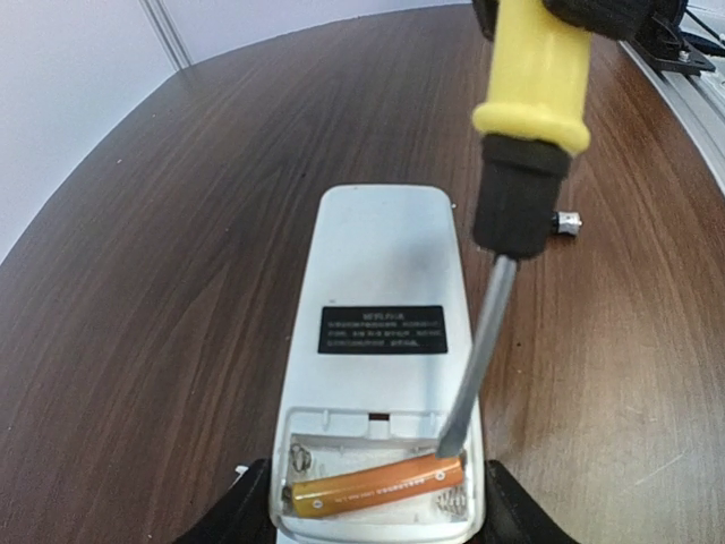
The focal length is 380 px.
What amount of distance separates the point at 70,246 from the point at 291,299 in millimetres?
269

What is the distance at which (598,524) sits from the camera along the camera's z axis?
0.086 m

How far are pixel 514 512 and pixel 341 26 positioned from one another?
57.9 centimetres

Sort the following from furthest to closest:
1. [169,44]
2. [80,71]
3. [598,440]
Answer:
[169,44] > [80,71] > [598,440]

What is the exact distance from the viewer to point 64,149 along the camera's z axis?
1.401 ft

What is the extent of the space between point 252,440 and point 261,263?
9.1 centimetres

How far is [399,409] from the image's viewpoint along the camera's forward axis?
9.4 cm

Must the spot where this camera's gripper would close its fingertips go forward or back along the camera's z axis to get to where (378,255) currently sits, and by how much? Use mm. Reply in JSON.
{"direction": "forward", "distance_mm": 35}

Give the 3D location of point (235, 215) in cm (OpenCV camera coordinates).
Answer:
(-8.4, -4.1, 22.2)

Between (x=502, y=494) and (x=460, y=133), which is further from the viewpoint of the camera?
(x=460, y=133)

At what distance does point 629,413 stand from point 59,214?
52.8cm

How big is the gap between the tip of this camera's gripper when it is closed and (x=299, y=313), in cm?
5.4

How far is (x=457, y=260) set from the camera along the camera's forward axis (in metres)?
0.128

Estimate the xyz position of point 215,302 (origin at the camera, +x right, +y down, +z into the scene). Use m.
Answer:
(-0.079, 0.010, 0.181)

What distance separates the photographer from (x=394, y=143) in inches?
8.95

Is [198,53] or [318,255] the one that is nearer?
[318,255]

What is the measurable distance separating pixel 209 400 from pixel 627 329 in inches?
6.73

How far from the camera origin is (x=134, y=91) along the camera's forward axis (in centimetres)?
53.6

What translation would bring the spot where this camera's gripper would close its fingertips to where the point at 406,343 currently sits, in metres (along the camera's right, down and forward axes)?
(0.008, -0.036, 0.013)

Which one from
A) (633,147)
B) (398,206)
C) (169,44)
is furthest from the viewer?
(169,44)

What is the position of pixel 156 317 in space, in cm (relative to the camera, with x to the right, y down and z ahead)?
(-11.8, 1.9, 18.6)

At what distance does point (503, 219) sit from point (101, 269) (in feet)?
0.936

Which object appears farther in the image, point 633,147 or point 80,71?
point 80,71

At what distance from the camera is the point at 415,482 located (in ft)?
0.273

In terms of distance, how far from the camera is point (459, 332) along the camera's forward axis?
0.108m

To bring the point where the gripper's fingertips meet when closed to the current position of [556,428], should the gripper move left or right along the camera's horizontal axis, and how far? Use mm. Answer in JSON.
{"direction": "right", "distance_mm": 59}

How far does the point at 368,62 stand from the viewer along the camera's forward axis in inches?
13.02
